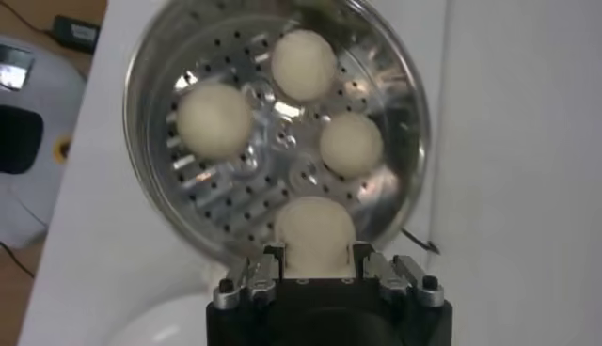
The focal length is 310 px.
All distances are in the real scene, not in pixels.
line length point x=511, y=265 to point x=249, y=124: 41 cm
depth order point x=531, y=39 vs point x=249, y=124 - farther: Point x=531, y=39
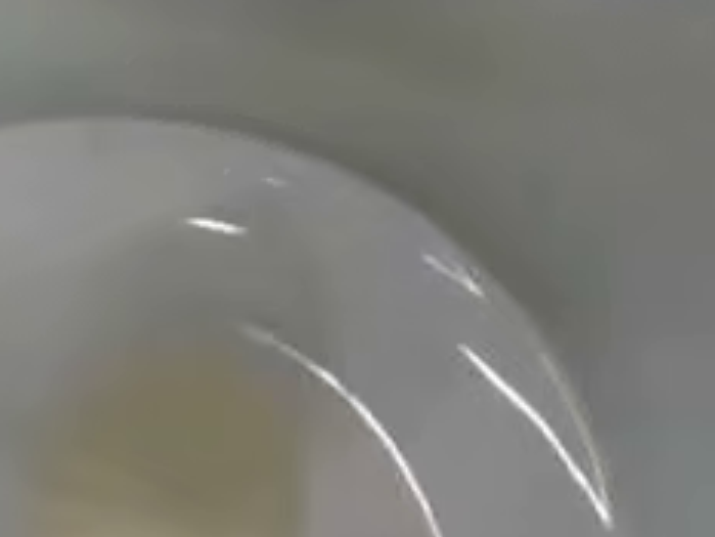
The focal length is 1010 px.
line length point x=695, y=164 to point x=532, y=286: 7 cm
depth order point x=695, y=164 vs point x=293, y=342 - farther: Point x=695, y=164
